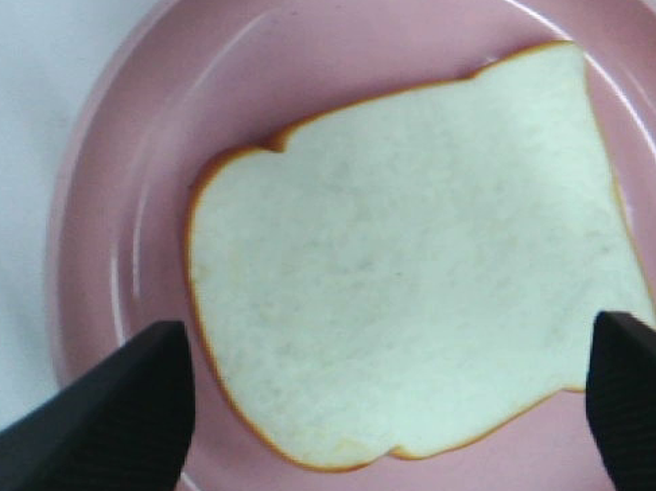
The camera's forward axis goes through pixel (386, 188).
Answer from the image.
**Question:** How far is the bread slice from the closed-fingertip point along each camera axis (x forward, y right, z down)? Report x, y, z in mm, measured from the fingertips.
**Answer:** 62, 5, -9

